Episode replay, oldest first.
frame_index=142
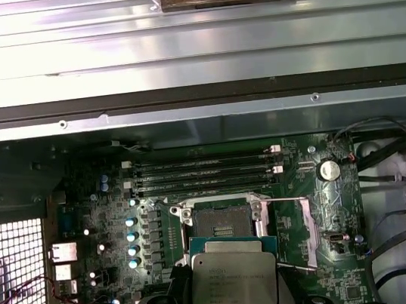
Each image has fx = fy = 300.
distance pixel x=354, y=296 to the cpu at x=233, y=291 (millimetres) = 206
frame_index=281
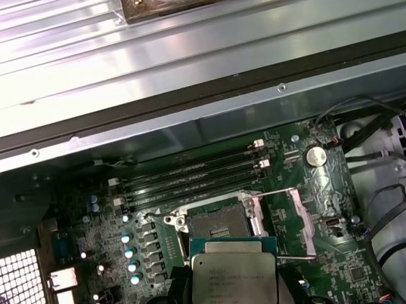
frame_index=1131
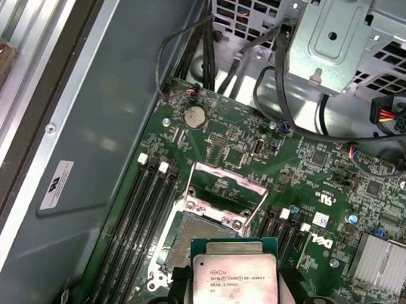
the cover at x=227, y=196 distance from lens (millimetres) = 278
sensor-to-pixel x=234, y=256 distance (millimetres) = 146
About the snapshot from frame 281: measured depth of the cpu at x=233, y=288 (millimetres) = 145
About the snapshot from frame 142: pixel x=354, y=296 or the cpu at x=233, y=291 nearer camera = cpu at x=233, y=291
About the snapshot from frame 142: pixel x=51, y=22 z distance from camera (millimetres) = 354
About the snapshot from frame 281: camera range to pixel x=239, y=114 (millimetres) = 212
